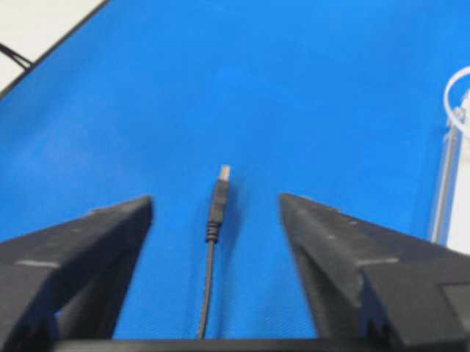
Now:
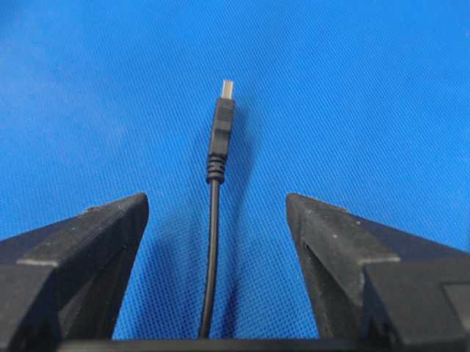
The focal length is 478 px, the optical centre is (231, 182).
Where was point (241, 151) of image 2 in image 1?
[231, 224]
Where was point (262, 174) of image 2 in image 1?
[247, 244]
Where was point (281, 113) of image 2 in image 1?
[265, 195]
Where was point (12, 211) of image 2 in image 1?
hidden
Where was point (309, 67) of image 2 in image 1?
[289, 159]
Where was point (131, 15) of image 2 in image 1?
[150, 108]
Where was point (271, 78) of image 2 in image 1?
[258, 166]
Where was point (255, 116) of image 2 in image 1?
[244, 196]
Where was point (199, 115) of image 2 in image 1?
[199, 193]
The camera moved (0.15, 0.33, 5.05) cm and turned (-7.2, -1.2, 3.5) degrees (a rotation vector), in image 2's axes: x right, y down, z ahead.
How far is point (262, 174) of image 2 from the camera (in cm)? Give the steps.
Same point in image 1: (247, 244)
Lens distortion: small
Without the rotation = (247, 244) rotated by (7.2, 1.2, -3.5) degrees = (259, 182)
Disparity in y = 182 - 174 = 8 px, too small to triangulate
Depth ~ 19.1 cm
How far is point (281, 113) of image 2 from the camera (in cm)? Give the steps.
Same point in image 1: (265, 195)
Lens distortion: small
Without the rotation = (265, 195) rotated by (7.2, 1.2, -3.5) degrees = (274, 132)
Disparity in y = 132 - 113 = 19 px
Pixels from centre = 132 - 182 = -50 px
Depth = (focal length * move down - pixels from centre * move ahead) / disparity = (478 * 0.33 - (-50) * 5.05) / 19 = (157.74 - (-252.5)) / 19 = 410.24 / 19 = 21.6 cm
